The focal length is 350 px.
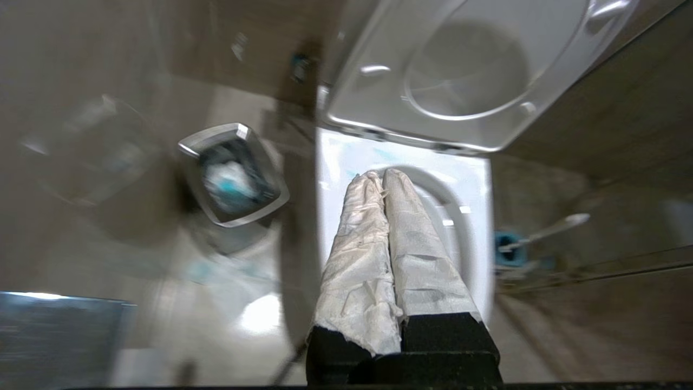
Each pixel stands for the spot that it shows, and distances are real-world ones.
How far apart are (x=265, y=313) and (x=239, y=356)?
126mm

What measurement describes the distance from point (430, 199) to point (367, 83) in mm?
338

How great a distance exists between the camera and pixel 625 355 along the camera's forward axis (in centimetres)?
120.8

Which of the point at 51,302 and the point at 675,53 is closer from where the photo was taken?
the point at 51,302

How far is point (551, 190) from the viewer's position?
1.361 metres

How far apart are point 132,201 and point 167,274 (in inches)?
14.43

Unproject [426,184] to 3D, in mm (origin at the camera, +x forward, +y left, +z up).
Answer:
(809, -185, 40)

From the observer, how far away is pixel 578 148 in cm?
128.3

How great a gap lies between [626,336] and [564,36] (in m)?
1.252

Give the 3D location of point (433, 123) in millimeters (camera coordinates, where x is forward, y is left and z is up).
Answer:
(713, -178, 160)

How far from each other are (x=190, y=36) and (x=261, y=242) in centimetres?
57.3

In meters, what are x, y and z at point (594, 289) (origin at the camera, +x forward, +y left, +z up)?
(1.287, -0.931, -0.330)

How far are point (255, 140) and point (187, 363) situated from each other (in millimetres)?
591

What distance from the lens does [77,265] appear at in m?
0.405

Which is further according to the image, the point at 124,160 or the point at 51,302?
the point at 124,160

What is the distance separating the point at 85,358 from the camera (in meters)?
0.254

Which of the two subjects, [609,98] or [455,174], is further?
[609,98]

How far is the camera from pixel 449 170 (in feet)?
2.603

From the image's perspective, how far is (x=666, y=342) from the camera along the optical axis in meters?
1.276

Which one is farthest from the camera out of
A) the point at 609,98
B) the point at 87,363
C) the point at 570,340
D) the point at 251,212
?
the point at 570,340

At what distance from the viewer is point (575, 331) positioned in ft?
3.903

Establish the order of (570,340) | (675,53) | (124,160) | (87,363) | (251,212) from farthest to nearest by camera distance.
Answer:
(570,340)
(675,53)
(251,212)
(124,160)
(87,363)

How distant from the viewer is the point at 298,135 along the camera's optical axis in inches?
47.60
